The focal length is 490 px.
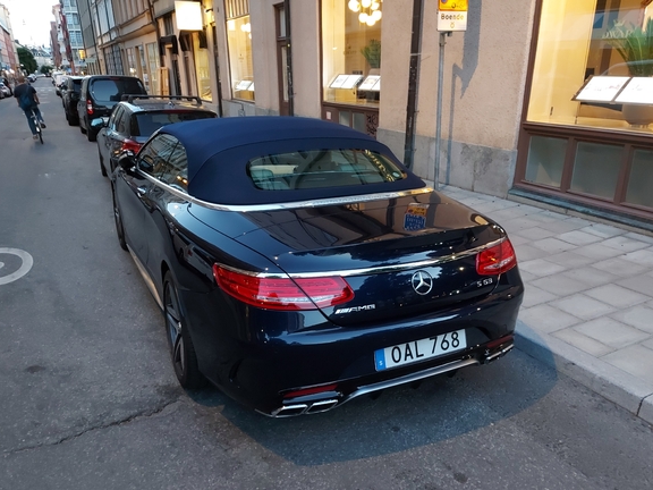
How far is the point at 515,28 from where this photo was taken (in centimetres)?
642

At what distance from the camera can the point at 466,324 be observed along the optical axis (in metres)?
2.57

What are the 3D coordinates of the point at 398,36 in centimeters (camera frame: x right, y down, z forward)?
(122, -352, 836)

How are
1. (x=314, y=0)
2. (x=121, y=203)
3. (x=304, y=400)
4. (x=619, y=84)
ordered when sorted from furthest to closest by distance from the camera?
(x=314, y=0) > (x=619, y=84) > (x=121, y=203) > (x=304, y=400)

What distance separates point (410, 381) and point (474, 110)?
224 inches

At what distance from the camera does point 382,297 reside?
234 centimetres

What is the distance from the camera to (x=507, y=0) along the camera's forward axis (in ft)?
21.1

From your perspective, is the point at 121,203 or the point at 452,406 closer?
the point at 452,406

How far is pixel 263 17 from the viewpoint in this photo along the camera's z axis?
533 inches

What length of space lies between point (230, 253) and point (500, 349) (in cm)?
160

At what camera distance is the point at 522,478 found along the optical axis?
2420 mm

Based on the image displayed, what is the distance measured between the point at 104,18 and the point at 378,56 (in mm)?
39183

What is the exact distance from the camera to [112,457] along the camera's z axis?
2568 mm

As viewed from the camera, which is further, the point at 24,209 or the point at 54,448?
the point at 24,209

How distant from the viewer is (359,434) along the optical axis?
273 centimetres

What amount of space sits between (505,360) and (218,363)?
2.03 metres

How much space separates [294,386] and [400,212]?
1.17m

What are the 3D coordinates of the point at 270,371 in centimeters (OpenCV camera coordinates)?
(-26, 59, 230)

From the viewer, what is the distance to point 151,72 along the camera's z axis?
28601 millimetres

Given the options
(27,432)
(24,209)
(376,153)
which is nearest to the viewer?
(27,432)

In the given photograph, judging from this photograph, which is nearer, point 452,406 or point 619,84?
point 452,406

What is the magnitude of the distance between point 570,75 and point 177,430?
6.49 meters

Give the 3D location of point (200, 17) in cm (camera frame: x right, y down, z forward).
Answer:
(-476, -855, 1855)
